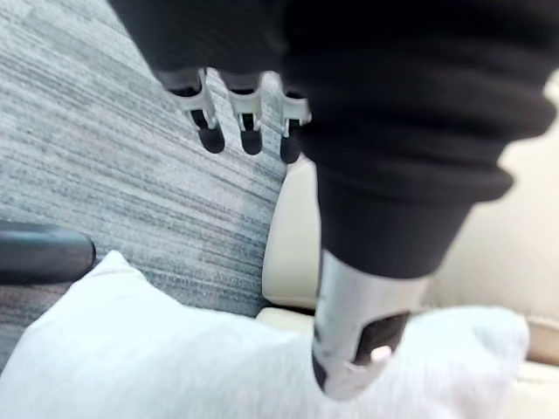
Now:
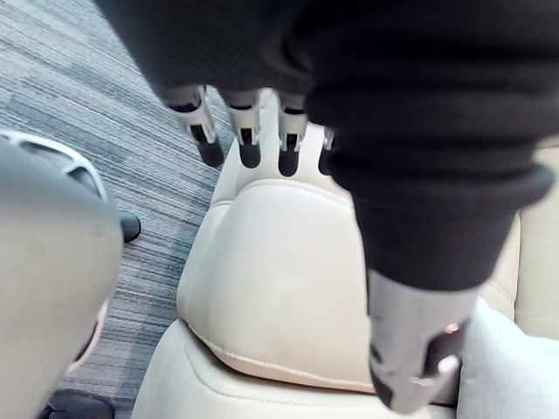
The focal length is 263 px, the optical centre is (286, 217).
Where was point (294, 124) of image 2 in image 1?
moved
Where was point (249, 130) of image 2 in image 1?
on the gripper
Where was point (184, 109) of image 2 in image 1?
on the gripper
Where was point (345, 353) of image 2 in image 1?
out of view
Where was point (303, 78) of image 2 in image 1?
on the gripper
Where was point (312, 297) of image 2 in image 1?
out of view
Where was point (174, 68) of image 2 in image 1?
on the gripper
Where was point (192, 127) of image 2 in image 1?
on the gripper
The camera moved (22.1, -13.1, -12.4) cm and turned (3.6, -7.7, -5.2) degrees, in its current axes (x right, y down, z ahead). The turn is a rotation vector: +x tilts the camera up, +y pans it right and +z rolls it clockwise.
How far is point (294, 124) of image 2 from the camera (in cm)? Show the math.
Same point in image 1: it moved, so can't triangulate
Estimated depth ~ 13.3 cm
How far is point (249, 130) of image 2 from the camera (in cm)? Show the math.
Same point in image 1: it moves with the camera, so can't triangulate
Estimated depth ~ 15.0 cm
